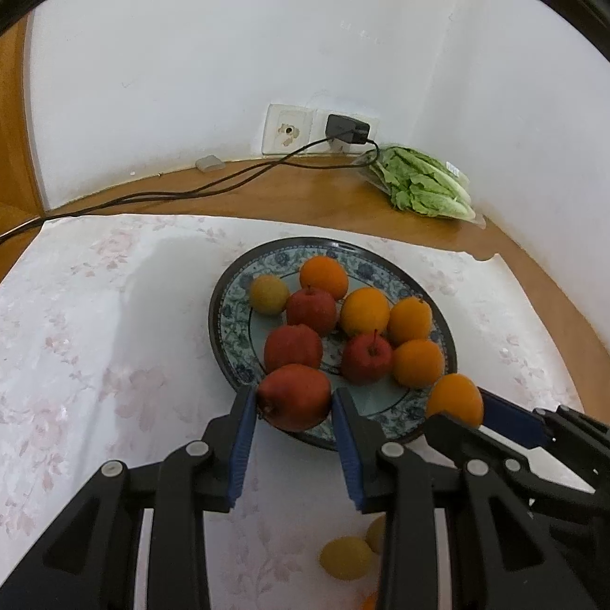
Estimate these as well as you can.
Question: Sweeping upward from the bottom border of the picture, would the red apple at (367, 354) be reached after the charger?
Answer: no

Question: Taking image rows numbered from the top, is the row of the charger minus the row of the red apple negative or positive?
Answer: negative

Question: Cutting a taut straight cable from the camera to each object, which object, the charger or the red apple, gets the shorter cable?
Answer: the red apple

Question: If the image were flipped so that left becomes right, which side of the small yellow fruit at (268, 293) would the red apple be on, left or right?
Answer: left

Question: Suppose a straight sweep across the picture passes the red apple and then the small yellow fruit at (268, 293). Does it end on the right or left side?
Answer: left

